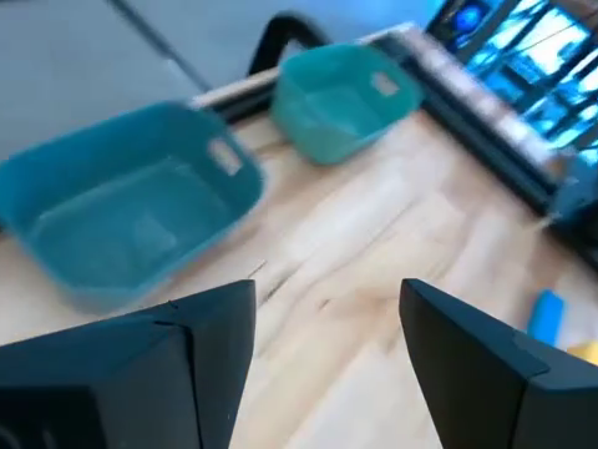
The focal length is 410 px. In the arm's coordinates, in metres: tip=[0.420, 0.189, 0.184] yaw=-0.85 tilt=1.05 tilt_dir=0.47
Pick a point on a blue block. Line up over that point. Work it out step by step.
Blue block: pixel (550, 307)
Going straight down, the gripper lands at: (191, 430)
Gap right in the image: about 0.341 m
Gap up in the image: about 0.134 m
Image right, in the arm's axes = (cos(yaw), sin(yaw)) = (cos(-0.85), sin(-0.85)) = (0.660, -0.751)
Image up, in the arm's axes = (-sin(yaw), cos(yaw)) = (0.751, 0.660)
Move = gap right * image right + gap up * image up = 0.341 * (0.660, -0.751) + 0.134 * (0.751, 0.660) = (0.326, -0.168) m
New position = tip + move = (0.420, 0.189) + (0.326, -0.168) = (0.746, 0.021) m
Distance to move = sqrt(0.326^2 + (-0.168)^2) = 0.367 m
Lined up to begin with (within 0.02 m)? 0.367 >= 0.02, so no
